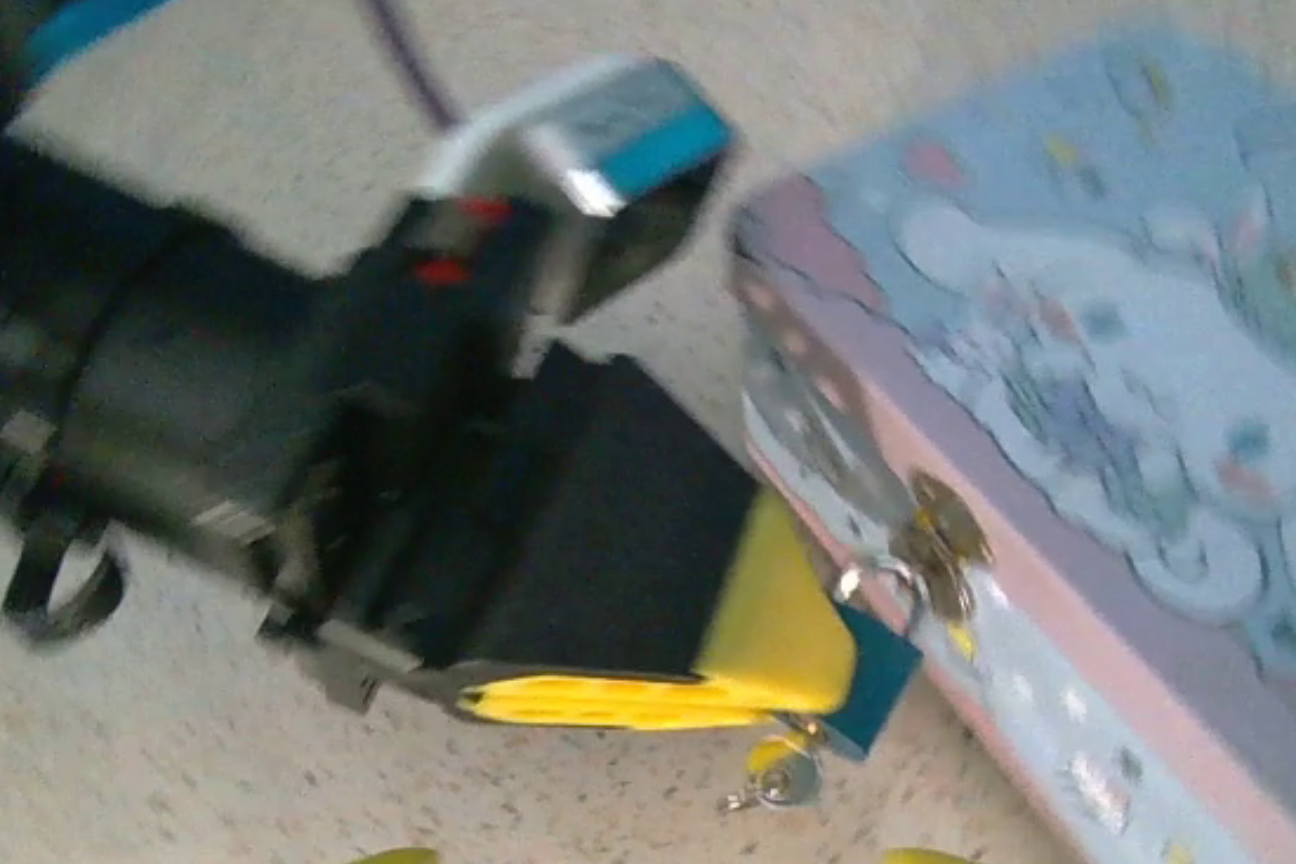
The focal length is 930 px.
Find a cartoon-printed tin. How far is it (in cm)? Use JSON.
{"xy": [1096, 295], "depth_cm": 18.2}
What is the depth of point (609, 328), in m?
0.310
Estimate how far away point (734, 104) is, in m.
0.351
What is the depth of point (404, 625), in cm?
13.9
